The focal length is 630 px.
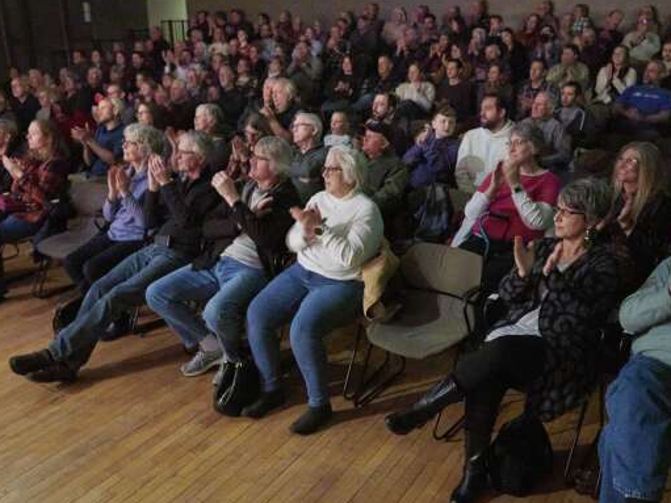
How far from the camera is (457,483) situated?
8.34ft

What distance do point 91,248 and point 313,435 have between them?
1.84 meters

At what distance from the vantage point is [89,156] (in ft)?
17.7

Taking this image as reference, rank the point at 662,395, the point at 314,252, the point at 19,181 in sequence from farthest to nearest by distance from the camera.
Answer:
the point at 19,181 > the point at 314,252 > the point at 662,395

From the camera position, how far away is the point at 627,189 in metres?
2.93

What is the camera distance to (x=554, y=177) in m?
3.33

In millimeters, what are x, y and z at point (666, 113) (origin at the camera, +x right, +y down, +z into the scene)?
(2827, -1180, 5736)

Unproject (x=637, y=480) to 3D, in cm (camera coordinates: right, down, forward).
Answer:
(92, 71, 201)

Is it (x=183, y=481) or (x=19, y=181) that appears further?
(x=19, y=181)

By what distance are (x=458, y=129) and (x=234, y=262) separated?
3290 mm

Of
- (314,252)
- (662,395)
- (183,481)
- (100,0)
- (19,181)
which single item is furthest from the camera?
(100,0)

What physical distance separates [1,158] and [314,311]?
2.77m

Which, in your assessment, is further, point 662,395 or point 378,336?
point 378,336

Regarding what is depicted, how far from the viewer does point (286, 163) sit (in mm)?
3208

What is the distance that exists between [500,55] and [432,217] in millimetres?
4582

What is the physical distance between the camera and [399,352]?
276 cm

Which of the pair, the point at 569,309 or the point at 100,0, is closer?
the point at 569,309

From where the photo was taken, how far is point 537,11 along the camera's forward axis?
9.41 metres

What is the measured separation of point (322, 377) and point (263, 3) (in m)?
11.0

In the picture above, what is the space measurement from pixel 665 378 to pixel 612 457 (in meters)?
0.32

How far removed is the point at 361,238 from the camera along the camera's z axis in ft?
9.50

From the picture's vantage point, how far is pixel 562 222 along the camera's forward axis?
96.6 inches

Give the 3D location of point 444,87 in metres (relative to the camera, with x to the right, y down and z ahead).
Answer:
(1.15, -1.76, 6.96)
